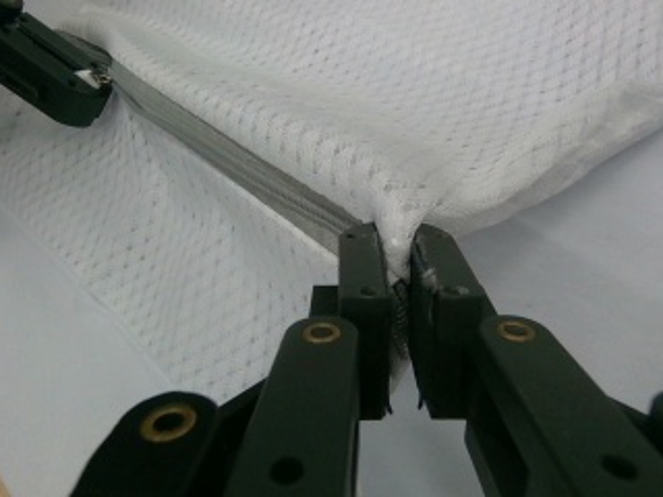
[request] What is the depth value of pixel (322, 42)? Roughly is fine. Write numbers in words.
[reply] twenty-one centimetres
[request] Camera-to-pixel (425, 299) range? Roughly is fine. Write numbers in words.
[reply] eight centimetres
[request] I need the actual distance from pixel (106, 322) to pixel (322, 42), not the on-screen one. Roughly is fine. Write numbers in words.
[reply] fifteen centimetres
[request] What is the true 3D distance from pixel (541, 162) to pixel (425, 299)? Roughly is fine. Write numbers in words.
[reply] seven centimetres
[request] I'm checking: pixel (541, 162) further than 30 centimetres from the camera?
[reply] no
